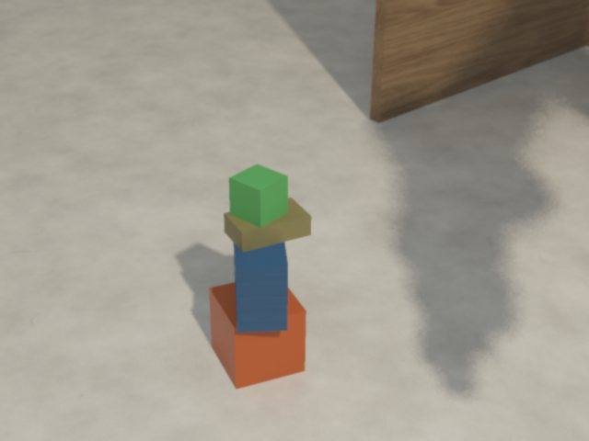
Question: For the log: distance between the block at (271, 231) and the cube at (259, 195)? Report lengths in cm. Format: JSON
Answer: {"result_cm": 2.7}

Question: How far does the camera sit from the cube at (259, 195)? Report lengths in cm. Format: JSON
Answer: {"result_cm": 56.3}

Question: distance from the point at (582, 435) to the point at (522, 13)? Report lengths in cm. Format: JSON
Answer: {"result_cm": 63.6}

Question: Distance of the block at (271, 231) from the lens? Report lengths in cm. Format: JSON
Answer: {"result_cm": 57.8}

